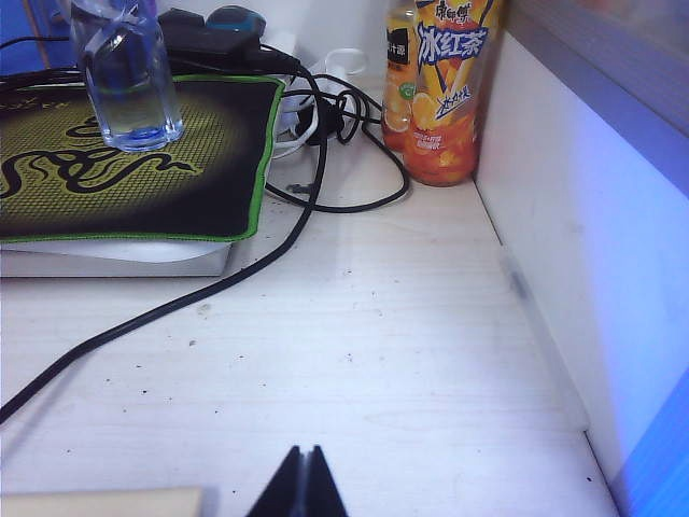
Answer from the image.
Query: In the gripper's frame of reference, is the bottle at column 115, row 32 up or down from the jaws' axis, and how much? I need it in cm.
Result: up by 4.1
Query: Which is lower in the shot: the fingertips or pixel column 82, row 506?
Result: pixel column 82, row 506
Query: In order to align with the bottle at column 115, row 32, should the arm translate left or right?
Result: left
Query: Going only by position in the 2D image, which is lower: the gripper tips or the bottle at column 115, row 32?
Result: the gripper tips
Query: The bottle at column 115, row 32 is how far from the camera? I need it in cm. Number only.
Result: 30.5
